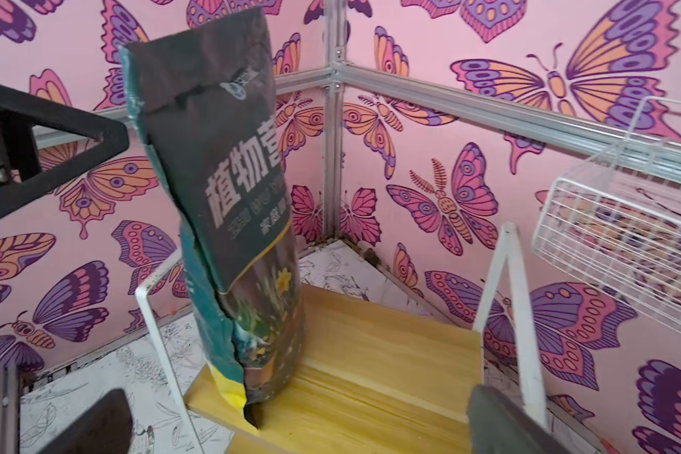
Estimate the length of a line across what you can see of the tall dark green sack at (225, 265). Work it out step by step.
True span ≈ 31.6 cm
Endpoints: (192, 30), (248, 421)
Apparent span = sqrt((248 - 192)^2 + (421 - 30)^2) = 395 px
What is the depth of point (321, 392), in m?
0.374
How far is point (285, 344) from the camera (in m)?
0.321
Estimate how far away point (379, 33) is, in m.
0.653
